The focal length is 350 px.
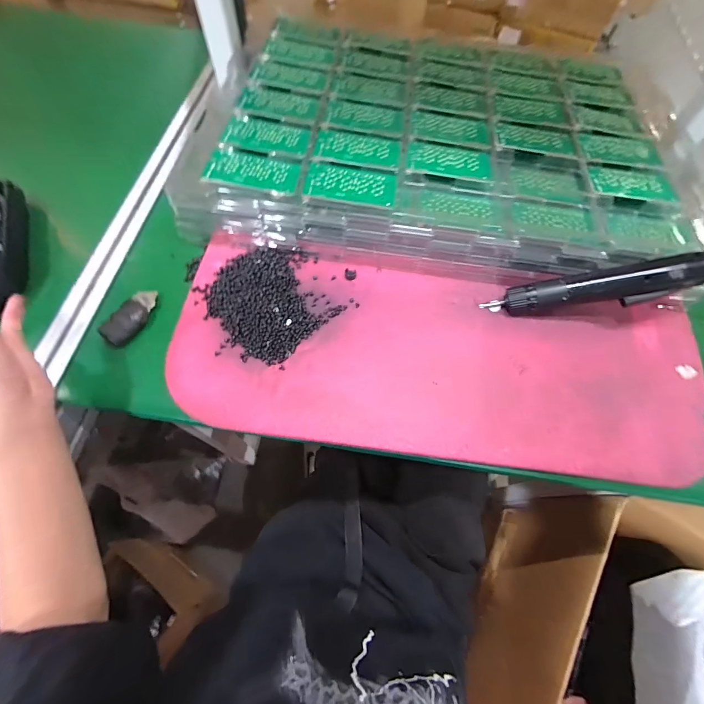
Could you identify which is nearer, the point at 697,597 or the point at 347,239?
the point at 347,239

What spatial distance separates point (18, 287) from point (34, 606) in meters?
0.347

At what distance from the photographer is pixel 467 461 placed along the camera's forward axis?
350mm

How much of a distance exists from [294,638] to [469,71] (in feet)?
2.496

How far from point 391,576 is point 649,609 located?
49.4 cm

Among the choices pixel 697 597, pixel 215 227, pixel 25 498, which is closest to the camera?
pixel 25 498

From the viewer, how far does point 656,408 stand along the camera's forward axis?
38.4cm

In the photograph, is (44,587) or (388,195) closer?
(44,587)

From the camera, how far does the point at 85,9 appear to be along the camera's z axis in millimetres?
930

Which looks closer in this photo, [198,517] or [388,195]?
[388,195]

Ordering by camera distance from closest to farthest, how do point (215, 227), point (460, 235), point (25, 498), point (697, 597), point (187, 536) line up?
point (25, 498) → point (460, 235) → point (215, 227) → point (697, 597) → point (187, 536)

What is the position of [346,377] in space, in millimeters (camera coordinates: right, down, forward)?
(-5, 29, 386)

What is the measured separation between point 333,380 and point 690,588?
2.359ft

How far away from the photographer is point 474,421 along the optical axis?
1.206ft

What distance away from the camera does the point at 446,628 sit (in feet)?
1.314

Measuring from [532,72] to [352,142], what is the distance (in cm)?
34.8

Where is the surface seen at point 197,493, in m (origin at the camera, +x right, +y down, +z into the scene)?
(-0.455, 0.420, 1.028)

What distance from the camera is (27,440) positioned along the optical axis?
0.285 metres

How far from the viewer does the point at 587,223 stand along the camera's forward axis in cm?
42.2

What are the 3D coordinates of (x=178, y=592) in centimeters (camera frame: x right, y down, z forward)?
(-39.6, 55.1, 79.3)

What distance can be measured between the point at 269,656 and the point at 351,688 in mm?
76

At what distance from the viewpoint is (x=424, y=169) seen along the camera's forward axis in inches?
17.00

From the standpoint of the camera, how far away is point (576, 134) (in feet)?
1.584
